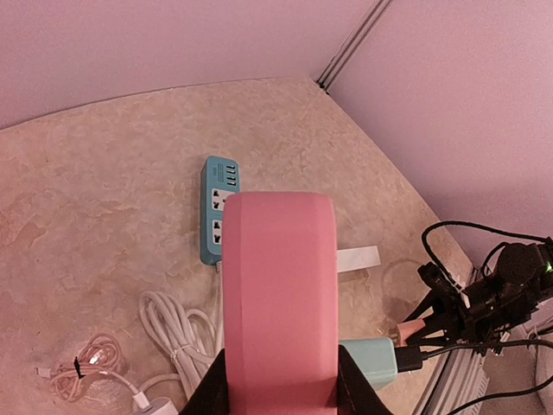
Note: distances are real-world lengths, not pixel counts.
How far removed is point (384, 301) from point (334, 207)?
190 mm

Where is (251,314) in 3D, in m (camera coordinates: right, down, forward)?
(-0.007, 0.027, 0.073)

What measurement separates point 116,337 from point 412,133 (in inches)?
32.23

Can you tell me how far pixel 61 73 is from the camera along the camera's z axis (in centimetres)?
33.7

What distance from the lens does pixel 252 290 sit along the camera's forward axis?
0.244ft

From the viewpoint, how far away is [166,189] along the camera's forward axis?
0.404m

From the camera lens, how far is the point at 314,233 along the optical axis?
7.8cm

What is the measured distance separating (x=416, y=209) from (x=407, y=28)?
486mm

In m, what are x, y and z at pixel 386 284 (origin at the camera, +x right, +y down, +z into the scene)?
(0.190, 0.134, 0.498)

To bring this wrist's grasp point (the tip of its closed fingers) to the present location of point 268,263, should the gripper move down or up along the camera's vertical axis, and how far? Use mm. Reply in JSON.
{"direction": "up", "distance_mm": 37}

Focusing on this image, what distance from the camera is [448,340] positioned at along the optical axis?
0.374m

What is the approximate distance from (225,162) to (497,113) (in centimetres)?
66.0

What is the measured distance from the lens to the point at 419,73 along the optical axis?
2.303 ft

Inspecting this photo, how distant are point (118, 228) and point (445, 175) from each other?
77.8 cm

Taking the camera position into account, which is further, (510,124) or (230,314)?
(510,124)

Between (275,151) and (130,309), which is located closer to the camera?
(130,309)

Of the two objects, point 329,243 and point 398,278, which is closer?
point 329,243

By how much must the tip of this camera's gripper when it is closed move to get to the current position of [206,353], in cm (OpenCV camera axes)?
(-7.9, 10.6, 20.6)

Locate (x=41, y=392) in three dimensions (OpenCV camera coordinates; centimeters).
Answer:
(-23.1, 18.1, 19.6)

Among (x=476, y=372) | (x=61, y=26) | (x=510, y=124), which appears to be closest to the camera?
(x=61, y=26)

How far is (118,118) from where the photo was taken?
43.2 cm

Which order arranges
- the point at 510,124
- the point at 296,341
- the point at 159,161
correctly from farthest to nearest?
the point at 510,124 > the point at 159,161 > the point at 296,341

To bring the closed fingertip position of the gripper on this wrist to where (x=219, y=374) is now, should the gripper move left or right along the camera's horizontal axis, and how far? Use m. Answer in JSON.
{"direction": "left", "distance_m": 0.018}

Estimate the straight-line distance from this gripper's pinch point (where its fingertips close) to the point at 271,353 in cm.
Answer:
2.7

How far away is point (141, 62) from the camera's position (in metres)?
0.432

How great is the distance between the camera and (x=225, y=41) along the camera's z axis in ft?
1.698

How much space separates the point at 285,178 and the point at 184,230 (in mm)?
215
